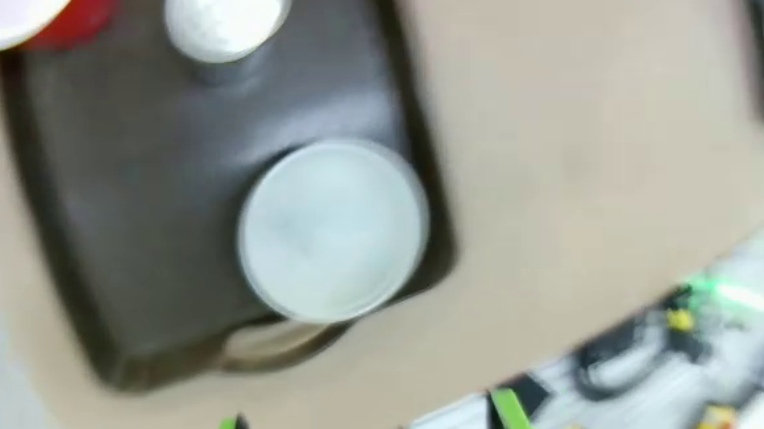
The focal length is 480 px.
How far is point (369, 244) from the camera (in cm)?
35.0
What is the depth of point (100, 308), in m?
0.324
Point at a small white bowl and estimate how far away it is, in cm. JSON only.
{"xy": [333, 223], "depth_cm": 35.0}
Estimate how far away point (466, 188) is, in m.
0.393
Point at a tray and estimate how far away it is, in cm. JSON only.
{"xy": [141, 157], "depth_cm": 31.1}
